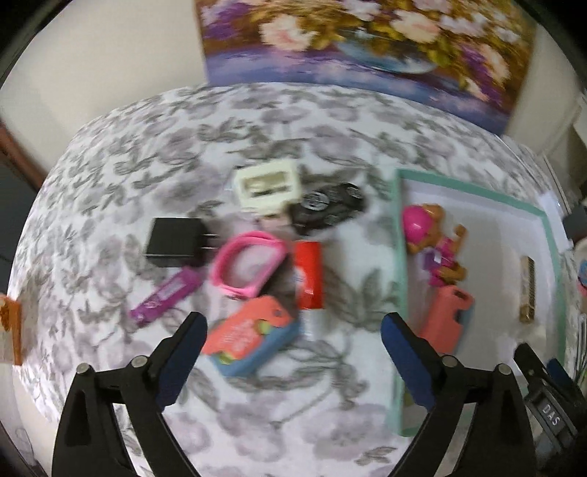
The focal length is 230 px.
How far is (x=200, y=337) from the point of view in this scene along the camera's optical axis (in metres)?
0.095

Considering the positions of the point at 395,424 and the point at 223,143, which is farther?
the point at 223,143

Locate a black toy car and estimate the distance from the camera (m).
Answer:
(328, 207), 0.182 m

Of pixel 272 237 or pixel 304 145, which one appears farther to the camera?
pixel 304 145

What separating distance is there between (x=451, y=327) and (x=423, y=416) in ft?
0.282

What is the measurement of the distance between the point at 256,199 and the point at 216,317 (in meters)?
0.103

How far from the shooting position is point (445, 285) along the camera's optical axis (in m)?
0.162

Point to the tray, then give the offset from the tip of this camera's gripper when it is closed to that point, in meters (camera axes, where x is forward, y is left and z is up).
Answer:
[398, 257], offset (0.041, -0.088, 0.031)

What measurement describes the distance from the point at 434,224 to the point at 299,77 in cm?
32.1

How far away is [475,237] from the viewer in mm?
189

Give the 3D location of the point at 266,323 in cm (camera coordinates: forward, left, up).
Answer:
(15.6, 1.8, -5.1)

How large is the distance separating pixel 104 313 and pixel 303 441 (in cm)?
23.8

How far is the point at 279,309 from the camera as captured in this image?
0.158m

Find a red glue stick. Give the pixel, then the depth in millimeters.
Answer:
(310, 279), 163 millimeters

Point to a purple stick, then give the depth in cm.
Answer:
(165, 297), 17.4 cm

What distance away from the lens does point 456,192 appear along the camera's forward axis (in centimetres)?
19.8

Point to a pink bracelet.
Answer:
[248,268]

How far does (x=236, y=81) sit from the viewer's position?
1.013 feet

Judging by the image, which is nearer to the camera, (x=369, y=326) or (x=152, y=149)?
(x=369, y=326)

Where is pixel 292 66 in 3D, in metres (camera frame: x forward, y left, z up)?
(0.279, -0.001, 0.306)

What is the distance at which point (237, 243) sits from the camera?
0.187m

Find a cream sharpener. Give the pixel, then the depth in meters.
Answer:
(266, 187), 0.176 meters

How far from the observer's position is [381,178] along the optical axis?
22.0cm
